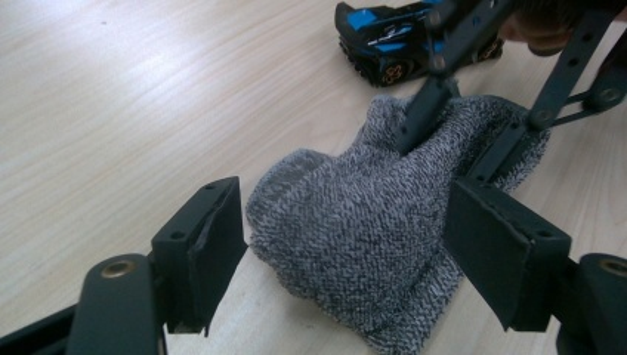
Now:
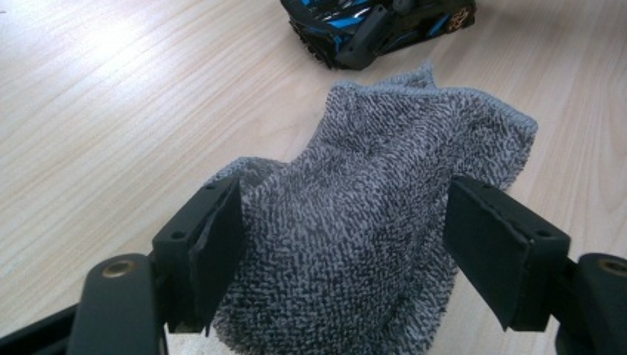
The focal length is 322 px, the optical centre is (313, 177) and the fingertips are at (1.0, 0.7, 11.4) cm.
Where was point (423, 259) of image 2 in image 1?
[436, 254]
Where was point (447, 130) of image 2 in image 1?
[468, 128]
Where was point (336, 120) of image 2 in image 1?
[375, 126]
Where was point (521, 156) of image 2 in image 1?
[536, 150]
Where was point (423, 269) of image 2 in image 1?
[435, 264]
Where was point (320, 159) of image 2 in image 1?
[362, 154]
